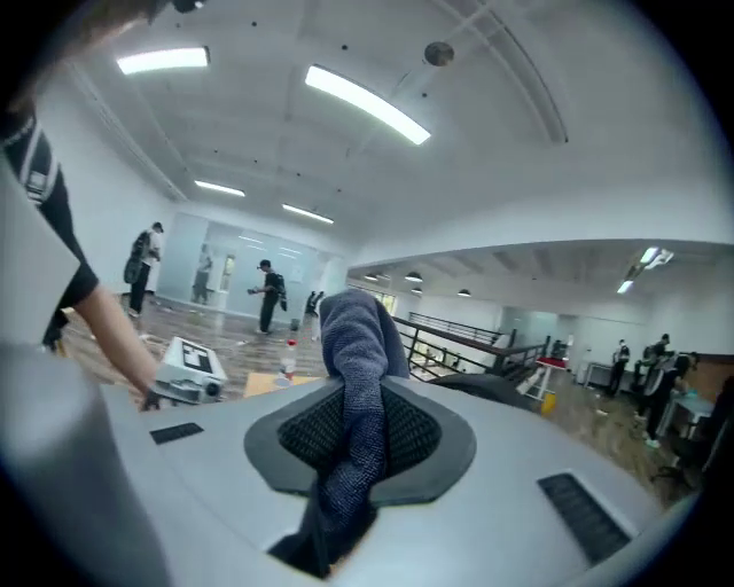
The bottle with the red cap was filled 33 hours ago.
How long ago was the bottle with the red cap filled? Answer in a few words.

33 hours ago

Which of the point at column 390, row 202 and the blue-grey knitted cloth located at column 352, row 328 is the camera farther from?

It's the point at column 390, row 202.

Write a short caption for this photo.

Gripper holding a cloth in a large white room

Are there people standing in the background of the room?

Yes, several people are standing in the background.

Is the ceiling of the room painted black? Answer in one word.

No

